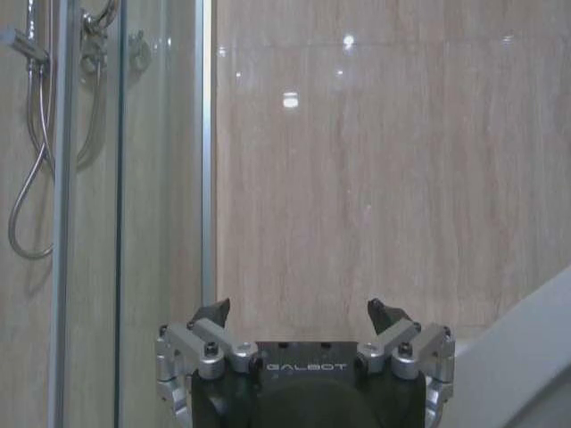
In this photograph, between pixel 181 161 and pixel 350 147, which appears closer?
pixel 181 161

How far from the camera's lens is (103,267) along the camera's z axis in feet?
1.26

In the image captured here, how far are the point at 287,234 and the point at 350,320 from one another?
0.24m

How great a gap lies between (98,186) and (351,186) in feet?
1.97

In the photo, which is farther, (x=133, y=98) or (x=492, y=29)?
(x=492, y=29)

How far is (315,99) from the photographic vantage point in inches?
32.76

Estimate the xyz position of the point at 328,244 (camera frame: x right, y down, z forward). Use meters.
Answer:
(0.114, 0.060, 0.791)

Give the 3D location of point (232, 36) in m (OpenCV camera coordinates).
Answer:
(-0.160, -0.398, 0.860)

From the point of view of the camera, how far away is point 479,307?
74.8cm

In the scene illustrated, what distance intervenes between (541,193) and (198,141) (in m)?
0.92

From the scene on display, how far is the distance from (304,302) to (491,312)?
48.4 cm

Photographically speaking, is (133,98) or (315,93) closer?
(133,98)

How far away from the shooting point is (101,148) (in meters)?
0.41

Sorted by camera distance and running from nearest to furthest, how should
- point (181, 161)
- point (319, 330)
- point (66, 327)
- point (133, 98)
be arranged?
point (66, 327)
point (133, 98)
point (181, 161)
point (319, 330)

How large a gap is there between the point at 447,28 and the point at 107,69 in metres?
0.87

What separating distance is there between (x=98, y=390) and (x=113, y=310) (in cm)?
7.5

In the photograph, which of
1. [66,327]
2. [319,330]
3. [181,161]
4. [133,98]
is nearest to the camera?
[66,327]

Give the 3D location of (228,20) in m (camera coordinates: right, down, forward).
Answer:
(-0.172, -0.435, 0.863)

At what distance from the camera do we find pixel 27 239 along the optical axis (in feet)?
2.56

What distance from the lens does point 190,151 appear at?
72.7cm

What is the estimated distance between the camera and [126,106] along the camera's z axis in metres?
0.45

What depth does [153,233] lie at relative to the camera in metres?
0.53

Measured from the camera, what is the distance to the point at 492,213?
2.527 ft
